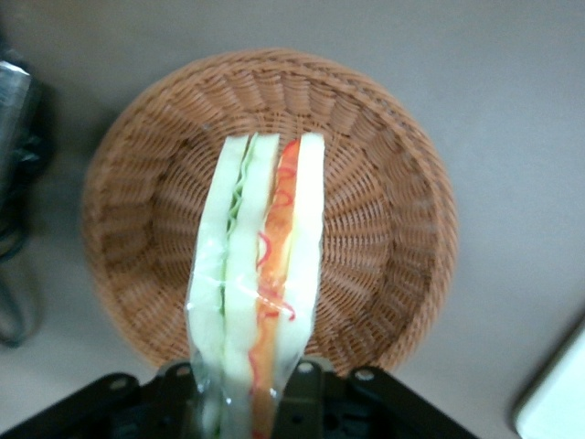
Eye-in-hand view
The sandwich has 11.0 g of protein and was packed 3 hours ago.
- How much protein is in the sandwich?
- The sandwich has 11.0 g of protein.
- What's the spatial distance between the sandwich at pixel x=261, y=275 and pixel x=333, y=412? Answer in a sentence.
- The distance of the sandwich at pixel x=261, y=275 from pixel x=333, y=412 is about 0.047 m.
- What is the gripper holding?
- It is holding a wrapped sandwich.
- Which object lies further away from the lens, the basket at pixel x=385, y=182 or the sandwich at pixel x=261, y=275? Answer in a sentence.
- Of the pair the basket at pixel x=385, y=182 and the sandwich at pixel x=261, y=275, the one farther out is the basket.
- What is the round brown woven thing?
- A wicker basket.
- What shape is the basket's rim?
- The basket's rim is round.
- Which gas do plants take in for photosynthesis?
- Carbon dioxide.
